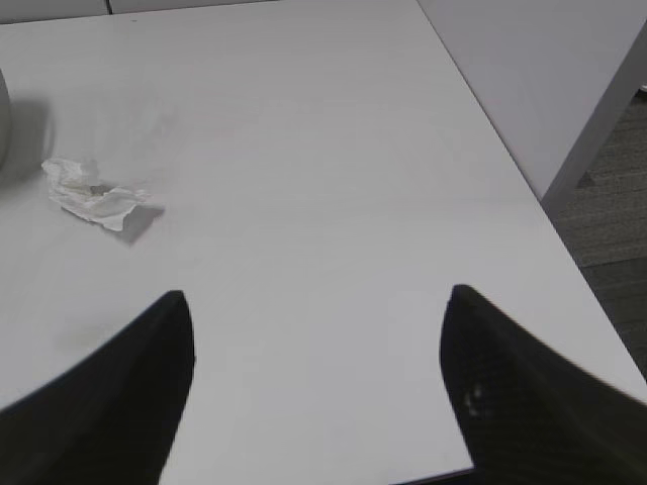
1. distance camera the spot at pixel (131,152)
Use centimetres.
around 49cm
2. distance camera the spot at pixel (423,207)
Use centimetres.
around 46cm
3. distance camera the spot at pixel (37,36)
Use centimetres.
around 62cm
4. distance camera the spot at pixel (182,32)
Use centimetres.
around 63cm
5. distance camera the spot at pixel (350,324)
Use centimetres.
around 38cm
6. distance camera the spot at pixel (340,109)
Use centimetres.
around 54cm
